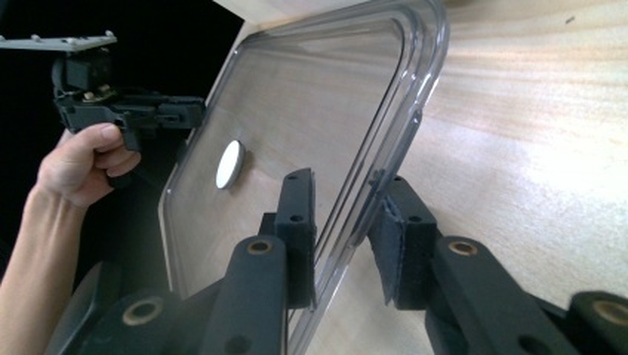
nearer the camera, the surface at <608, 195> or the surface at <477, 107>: The surface at <608, 195>
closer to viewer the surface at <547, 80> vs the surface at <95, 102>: The surface at <547, 80>
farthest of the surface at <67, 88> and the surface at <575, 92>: The surface at <67, 88>
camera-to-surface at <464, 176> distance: 99 millimeters
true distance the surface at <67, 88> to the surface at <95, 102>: 36 millimeters
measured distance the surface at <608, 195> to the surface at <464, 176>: 34 millimeters
